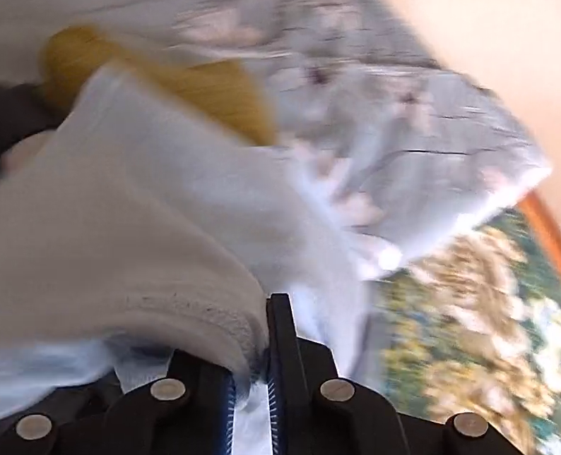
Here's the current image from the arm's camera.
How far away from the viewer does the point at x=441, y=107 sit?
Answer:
About 810 mm
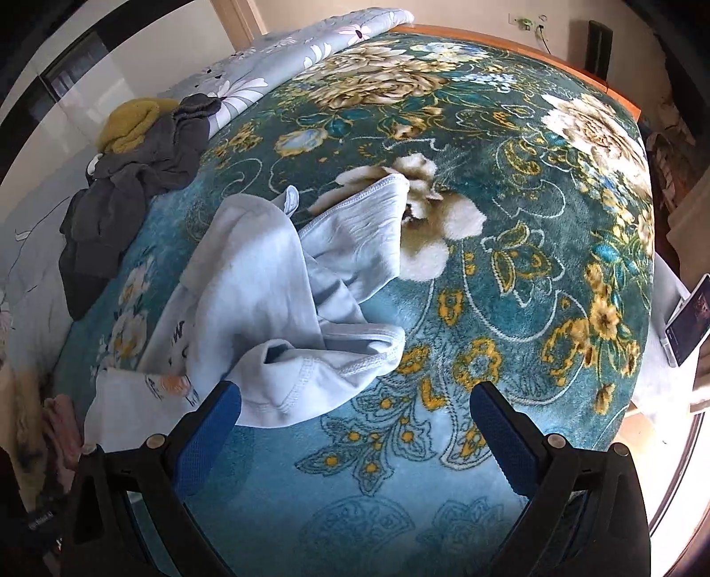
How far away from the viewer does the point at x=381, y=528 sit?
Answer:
About 147 mm
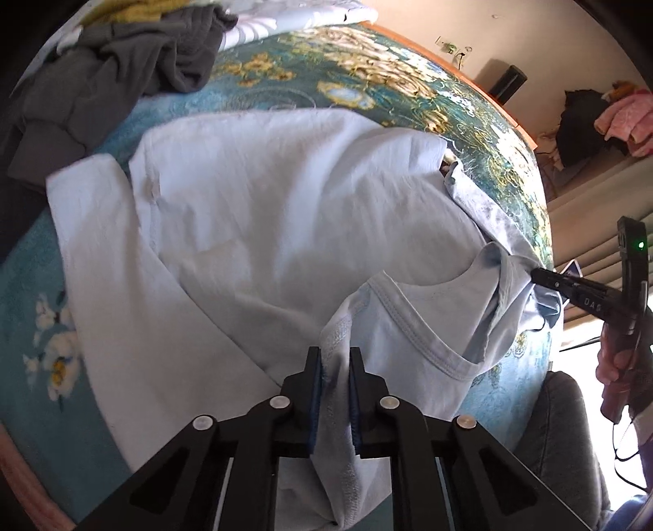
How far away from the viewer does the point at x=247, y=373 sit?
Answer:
About 148 mm
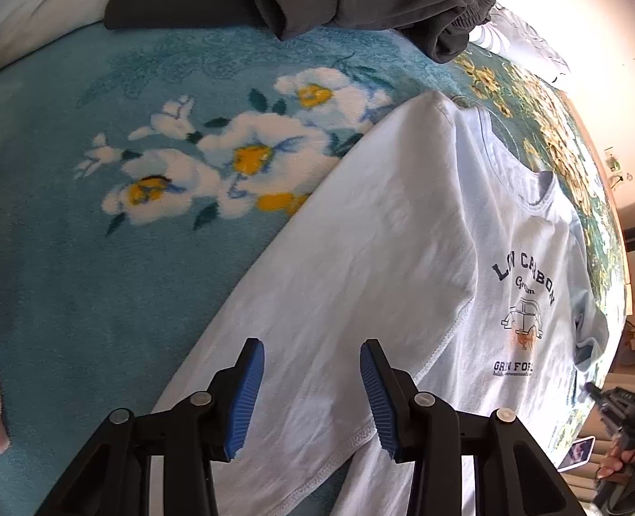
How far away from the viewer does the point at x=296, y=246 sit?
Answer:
About 154 mm
